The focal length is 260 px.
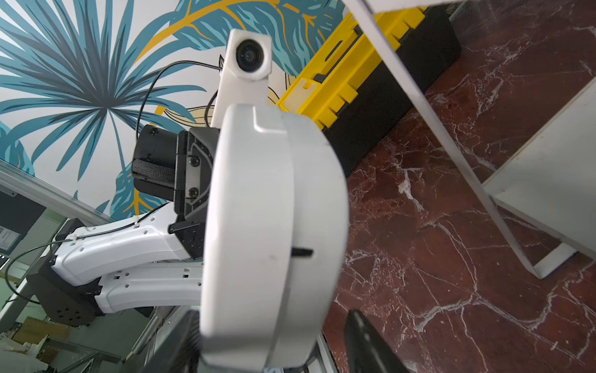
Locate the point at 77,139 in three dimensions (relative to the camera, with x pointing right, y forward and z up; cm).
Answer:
(-49.4, 52.3, 9.9)

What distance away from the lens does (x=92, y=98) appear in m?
0.499

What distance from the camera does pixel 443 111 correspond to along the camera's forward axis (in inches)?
19.36

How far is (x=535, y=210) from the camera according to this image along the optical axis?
18.7 cm

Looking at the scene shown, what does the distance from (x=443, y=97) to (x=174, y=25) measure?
1.786 feet

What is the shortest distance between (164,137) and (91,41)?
396mm

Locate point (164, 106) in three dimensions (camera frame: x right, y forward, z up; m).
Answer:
(-0.306, 0.550, 0.170)

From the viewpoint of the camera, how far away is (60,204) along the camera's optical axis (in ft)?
1.840

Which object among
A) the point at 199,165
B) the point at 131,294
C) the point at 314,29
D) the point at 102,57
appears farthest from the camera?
the point at 314,29

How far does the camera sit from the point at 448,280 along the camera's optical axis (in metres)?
0.356

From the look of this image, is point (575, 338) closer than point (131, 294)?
Yes

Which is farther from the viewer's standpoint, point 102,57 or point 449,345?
point 102,57

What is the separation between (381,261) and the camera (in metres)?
0.429

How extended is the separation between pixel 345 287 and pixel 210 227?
0.422 meters

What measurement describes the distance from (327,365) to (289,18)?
2.038 ft

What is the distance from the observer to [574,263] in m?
0.291

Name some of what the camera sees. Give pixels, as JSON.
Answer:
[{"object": "clock", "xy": [268, 235]}]

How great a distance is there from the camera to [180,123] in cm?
57.8
